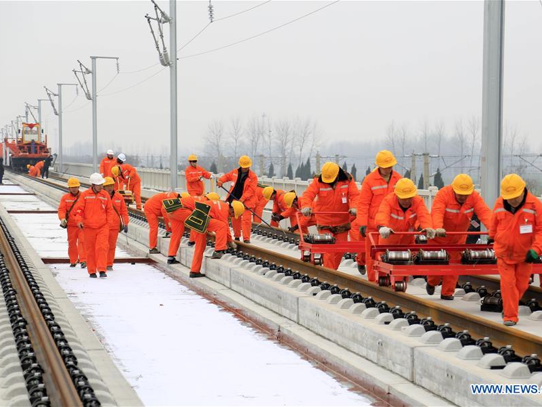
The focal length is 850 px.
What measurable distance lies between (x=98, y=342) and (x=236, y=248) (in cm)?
669

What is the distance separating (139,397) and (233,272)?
595cm

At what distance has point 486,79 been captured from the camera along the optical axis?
12789 millimetres

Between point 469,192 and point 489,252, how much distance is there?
2.51ft

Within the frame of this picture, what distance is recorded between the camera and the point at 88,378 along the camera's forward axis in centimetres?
664

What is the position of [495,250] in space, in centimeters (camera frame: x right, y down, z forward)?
(225, 47, 849)

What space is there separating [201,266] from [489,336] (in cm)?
769

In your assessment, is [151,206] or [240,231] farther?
[240,231]

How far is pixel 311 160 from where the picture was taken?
65.9 m

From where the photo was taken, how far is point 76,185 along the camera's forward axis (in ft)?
49.3

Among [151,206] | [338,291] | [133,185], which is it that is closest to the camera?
[338,291]

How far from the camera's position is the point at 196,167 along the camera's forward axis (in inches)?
819

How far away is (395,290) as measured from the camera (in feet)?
32.3

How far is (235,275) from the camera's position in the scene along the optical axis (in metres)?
13.0

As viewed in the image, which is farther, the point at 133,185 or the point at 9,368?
the point at 133,185

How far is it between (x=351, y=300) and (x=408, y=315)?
3.72ft

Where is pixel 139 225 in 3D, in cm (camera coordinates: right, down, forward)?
(-344, 56, 2218)

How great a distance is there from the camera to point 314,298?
33.8 ft

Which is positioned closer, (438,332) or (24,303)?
(438,332)

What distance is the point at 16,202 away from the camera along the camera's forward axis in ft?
128

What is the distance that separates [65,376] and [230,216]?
1022cm

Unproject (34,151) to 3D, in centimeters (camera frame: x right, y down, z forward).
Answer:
(-2146, -472, 7711)

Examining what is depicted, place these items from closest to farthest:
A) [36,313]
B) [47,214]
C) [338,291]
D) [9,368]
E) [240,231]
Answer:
1. [9,368]
2. [36,313]
3. [338,291]
4. [240,231]
5. [47,214]
